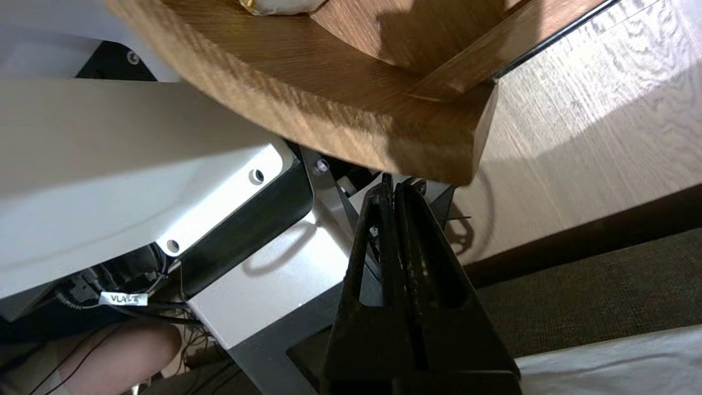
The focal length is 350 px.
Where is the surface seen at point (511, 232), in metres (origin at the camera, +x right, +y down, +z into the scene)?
(0.320, 0.070, 0.710)

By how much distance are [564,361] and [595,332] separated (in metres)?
0.055

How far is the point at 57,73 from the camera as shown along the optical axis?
0.261 metres

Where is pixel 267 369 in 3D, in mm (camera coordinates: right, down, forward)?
(-72, 144, 294)

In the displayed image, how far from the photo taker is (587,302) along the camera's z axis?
0.484 m

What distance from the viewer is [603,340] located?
0.415m

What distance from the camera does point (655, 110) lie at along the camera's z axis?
1.837 feet

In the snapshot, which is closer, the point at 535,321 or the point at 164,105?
the point at 164,105

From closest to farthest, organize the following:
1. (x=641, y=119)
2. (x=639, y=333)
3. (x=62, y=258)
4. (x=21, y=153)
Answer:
(x=21, y=153) → (x=62, y=258) → (x=639, y=333) → (x=641, y=119)

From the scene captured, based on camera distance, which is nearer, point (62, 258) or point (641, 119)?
point (62, 258)

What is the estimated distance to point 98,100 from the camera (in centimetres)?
13.9

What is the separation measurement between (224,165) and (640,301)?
51.3 cm

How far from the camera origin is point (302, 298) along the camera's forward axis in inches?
10.42

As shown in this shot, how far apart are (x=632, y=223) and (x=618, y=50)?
300 mm

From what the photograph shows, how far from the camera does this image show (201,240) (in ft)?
0.933

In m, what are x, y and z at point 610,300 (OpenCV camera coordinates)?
(0.342, 0.137, 0.462)

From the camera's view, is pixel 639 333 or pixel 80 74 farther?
pixel 639 333

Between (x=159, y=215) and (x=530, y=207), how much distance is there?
65.8 cm

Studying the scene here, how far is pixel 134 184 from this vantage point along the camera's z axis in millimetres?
145

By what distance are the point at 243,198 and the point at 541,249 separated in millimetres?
643

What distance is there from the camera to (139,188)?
0.153m

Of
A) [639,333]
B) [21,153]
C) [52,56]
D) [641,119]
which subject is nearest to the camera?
[21,153]

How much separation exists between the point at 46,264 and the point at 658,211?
807 millimetres
